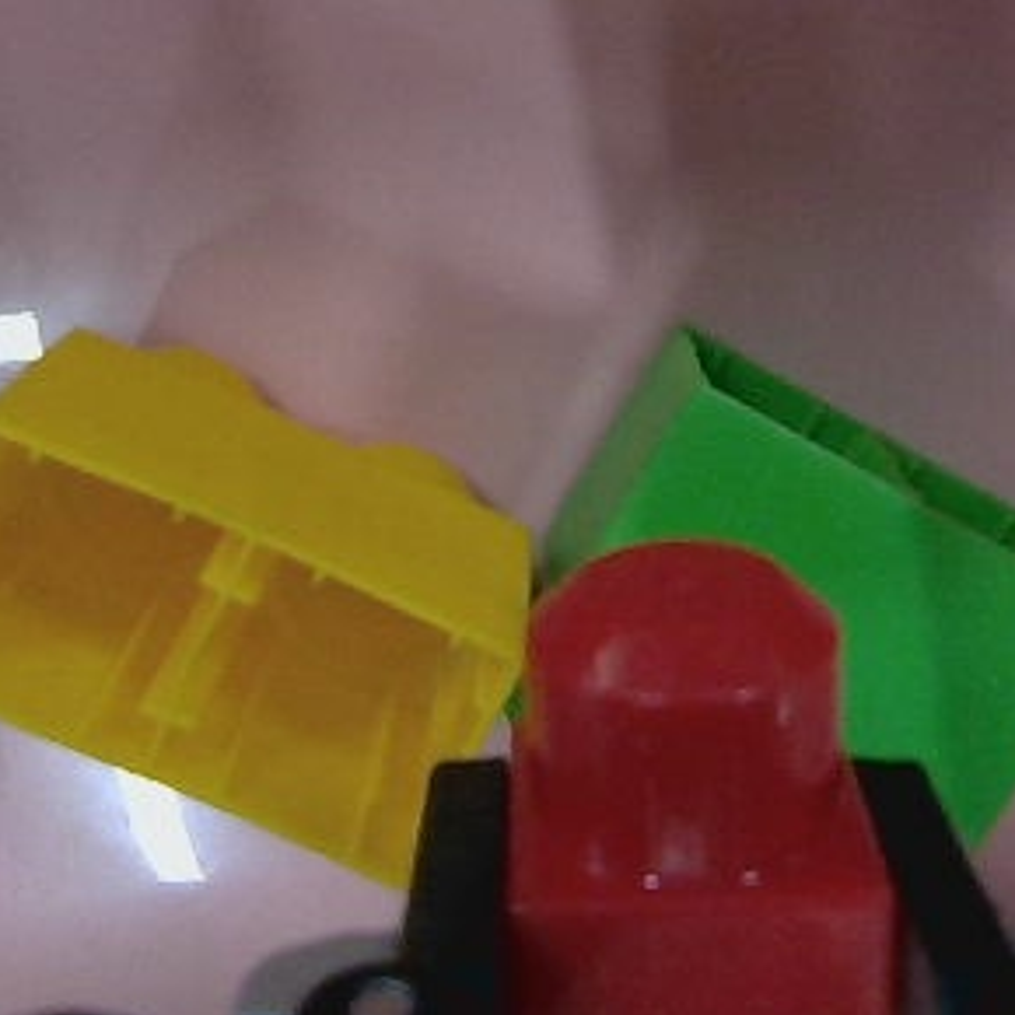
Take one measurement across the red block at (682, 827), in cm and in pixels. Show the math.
Actual size ≈ 3.0 cm
Edge pixels: (512, 827), (869, 827)
Apparent size = 869 - 512 = 357 px
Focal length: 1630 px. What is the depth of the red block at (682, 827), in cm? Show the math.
Distance = focal length × actual size / apparent size = 1630 × 3.0 / 357 = 13.7 cm
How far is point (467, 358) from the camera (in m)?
0.218
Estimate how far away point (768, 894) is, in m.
0.128
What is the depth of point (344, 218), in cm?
21.4
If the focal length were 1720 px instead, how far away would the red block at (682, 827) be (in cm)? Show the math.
Distance = focal length × actual size / apparent size = 1720 × 3.0 / 357 = 14.5 cm
